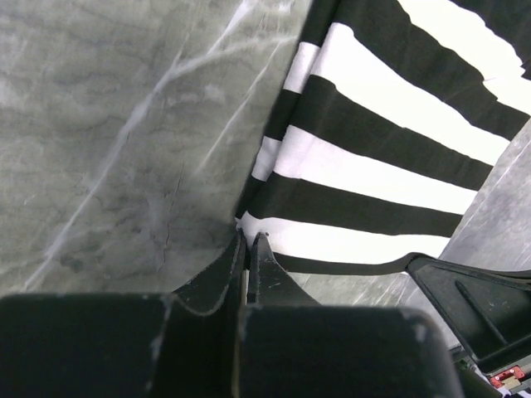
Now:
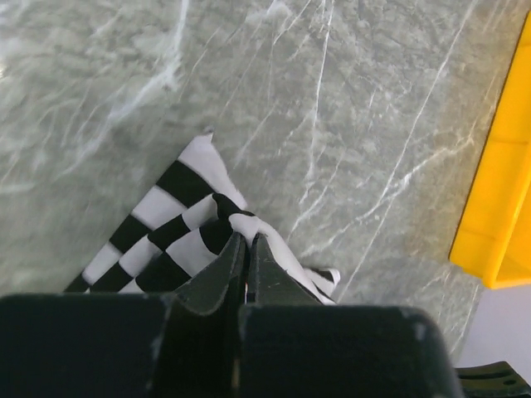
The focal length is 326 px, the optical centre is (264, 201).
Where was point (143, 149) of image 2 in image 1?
out of view
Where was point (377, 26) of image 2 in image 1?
out of view
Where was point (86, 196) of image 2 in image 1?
out of view
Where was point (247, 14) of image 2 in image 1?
out of view
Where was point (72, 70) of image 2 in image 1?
out of view
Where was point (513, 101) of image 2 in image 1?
out of view
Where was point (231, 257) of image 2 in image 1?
on the gripper
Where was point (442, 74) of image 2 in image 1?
out of view
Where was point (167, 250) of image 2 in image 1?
out of view
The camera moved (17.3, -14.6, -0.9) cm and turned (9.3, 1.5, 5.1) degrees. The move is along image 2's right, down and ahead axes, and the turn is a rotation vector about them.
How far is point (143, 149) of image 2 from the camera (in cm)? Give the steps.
In image 1: out of view, so can't triangulate
Estimated depth ~ 17.9 cm
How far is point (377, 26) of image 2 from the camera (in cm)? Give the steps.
In image 1: out of view, so can't triangulate
Estimated depth ~ 26.2 cm
